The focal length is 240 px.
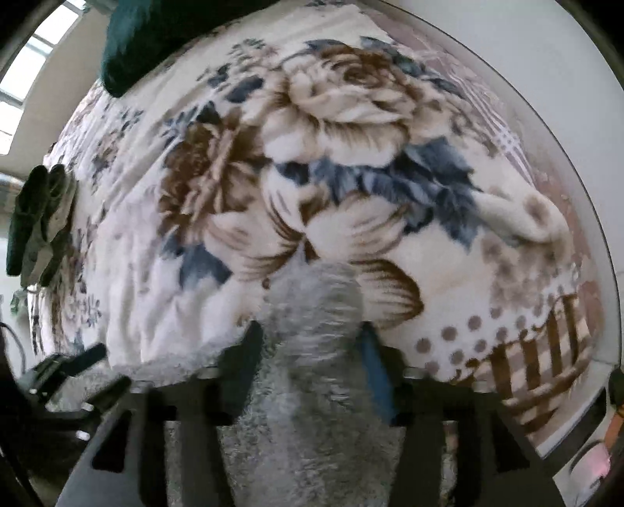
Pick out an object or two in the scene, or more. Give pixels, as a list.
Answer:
- dark green pillow (156, 36)
- pants (316, 295)

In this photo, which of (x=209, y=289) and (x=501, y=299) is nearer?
(x=501, y=299)

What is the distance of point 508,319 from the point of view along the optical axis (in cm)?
10.9

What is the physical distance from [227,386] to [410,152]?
0.173 m

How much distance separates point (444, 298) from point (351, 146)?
0.396 feet

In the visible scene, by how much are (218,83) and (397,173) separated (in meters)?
0.265

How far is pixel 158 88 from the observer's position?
304 mm

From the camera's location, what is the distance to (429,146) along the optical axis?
141 millimetres

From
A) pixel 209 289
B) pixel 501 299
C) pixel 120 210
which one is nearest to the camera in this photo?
pixel 501 299

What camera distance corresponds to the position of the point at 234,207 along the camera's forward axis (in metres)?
0.171

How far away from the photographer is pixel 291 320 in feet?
0.393

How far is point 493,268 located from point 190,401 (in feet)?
0.558

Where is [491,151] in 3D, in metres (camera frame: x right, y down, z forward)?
(0.144, -0.090, 0.128)

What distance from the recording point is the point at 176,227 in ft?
0.621

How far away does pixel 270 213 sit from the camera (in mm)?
162

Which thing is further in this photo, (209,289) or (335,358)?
(209,289)

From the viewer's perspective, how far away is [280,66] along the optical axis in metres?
0.202

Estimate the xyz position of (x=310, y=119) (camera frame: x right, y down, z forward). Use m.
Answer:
(0.003, -0.121, 0.170)
